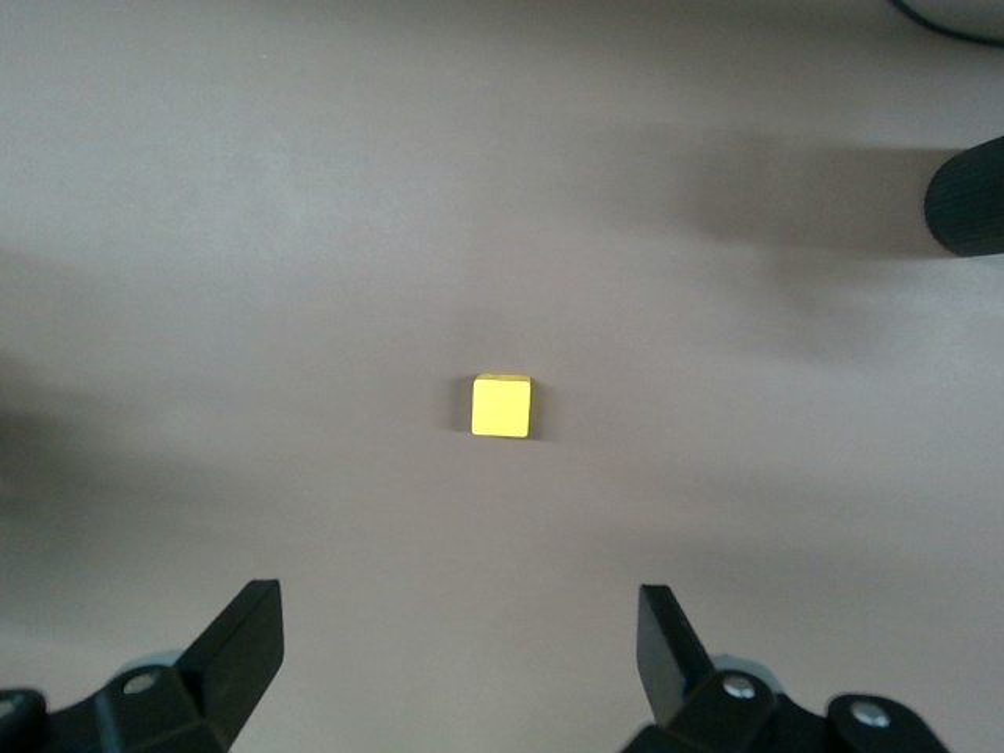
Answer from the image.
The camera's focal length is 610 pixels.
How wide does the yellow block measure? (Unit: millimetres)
50 mm
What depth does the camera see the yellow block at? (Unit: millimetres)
534 mm
